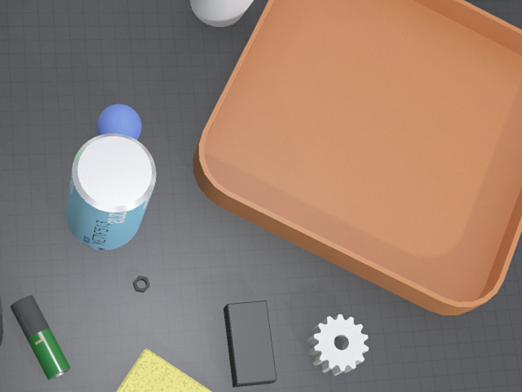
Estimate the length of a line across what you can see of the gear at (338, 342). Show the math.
Physical size ~ 5.3 cm
Opposite edges: (315, 364), (360, 324)
Size in the image = sqrt((360 - 315)**2 + (364 - 324)**2) = 60 px
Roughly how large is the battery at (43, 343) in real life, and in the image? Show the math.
Physical size ~ 7.2 cm
Opposite edges: (20, 299), (60, 375)
Size in the image = sqrt((60 - 20)**2 + (375 - 299)**2) = 86 px
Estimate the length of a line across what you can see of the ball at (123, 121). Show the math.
Physical size ~ 3.7 cm
Opposite edges: (98, 118), (140, 123)
Size in the image = sqrt((140 - 98)**2 + (123 - 118)**2) = 42 px
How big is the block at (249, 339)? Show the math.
Physical size ~ 7.2 cm
Opposite edges: (245, 302), (255, 385)
Size in the image = sqrt((255 - 245)**2 + (385 - 302)**2) = 84 px
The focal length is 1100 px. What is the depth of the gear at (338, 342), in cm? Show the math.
Distance from the camera = focal length * physical size / size in the image = 1100 * 5.3 / 60 = 97.2 cm
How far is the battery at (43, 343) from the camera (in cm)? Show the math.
Distance from the camera = focal length * physical size / size in the image = 1100 * 7.2 / 86 = 92.1 cm
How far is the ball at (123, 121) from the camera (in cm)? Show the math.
Distance from the camera = focal length * physical size / size in the image = 1100 * 3.7 / 42 = 96.9 cm
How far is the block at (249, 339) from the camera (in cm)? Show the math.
Distance from the camera = focal length * physical size / size in the image = 1100 * 7.2 / 84 = 94.3 cm
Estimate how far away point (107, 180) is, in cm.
86.0
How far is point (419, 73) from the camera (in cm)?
108.5
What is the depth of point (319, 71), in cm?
106.3
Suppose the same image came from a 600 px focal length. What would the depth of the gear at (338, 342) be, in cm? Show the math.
Distance from the camera = focal length * physical size / size in the image = 600 * 5.3 / 60 = 53.0 cm
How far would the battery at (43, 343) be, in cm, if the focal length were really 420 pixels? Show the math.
Distance from the camera = focal length * physical size / size in the image = 420 * 7.2 / 86 = 35.2 cm
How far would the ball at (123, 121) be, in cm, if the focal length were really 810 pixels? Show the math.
Distance from the camera = focal length * physical size / size in the image = 810 * 3.7 / 42 = 71.4 cm
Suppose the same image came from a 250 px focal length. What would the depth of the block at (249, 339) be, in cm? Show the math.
Distance from the camera = focal length * physical size / size in the image = 250 * 7.2 / 84 = 21.4 cm
